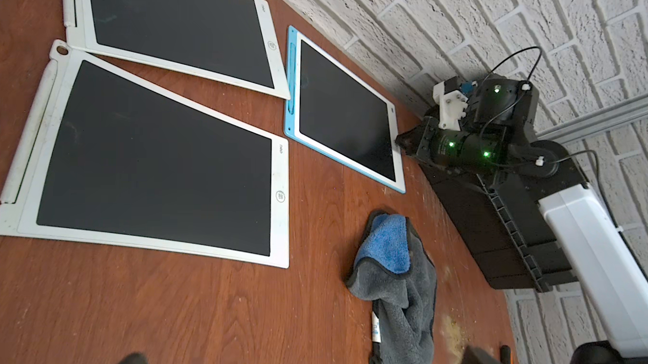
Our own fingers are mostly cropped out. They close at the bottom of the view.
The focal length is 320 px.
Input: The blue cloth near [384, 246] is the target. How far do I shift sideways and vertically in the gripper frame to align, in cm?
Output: To center the blue cloth near [384, 246] on the tool axis, the gripper moves 10.5 centimeters to the right and 19.3 centimeters down.
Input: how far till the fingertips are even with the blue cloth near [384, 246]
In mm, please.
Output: 298 millimeters ahead.
